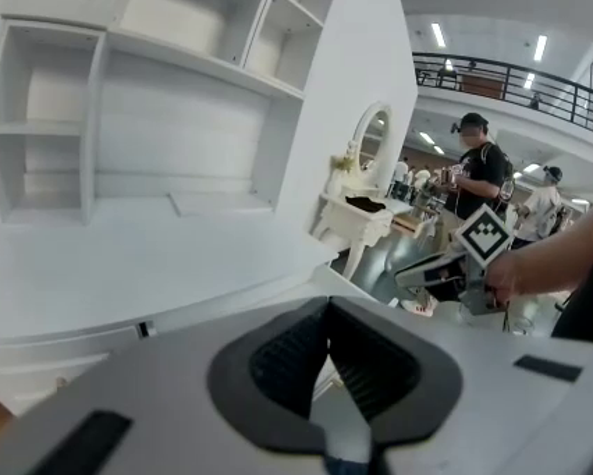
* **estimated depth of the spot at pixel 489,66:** 7 feet.
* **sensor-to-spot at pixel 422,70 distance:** 10 feet.
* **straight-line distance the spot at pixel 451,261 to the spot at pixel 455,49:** 19 feet.
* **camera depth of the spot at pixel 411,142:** 15 feet.
